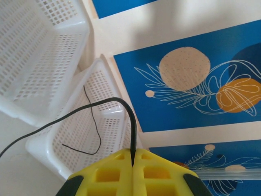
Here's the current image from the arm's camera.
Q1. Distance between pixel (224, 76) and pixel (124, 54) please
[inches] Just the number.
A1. 14.1

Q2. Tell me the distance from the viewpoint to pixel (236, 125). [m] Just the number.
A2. 0.688

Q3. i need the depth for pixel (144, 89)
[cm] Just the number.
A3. 63.5

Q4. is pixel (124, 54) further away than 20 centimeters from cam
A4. yes

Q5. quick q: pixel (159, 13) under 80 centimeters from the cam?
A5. yes

